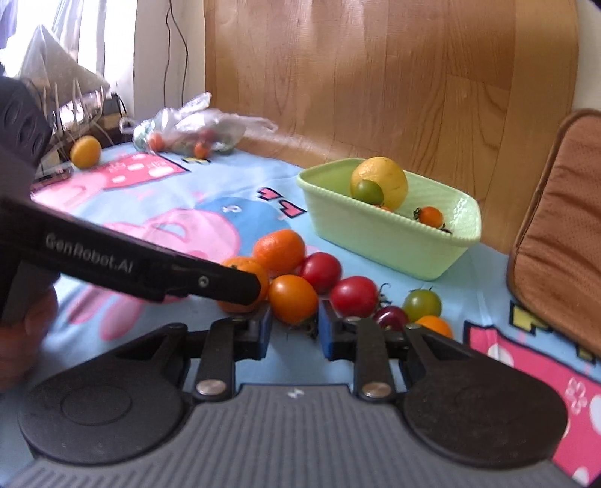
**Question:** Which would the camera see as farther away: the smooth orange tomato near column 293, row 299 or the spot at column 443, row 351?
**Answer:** smooth orange tomato near column 293, row 299

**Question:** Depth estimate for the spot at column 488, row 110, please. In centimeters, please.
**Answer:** 26.2

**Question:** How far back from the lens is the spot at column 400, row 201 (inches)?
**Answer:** 11.3

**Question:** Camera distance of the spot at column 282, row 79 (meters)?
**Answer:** 0.463

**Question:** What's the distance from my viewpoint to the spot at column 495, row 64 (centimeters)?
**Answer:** 21.9

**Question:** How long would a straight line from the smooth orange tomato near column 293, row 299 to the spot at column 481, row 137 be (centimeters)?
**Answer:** 33.0

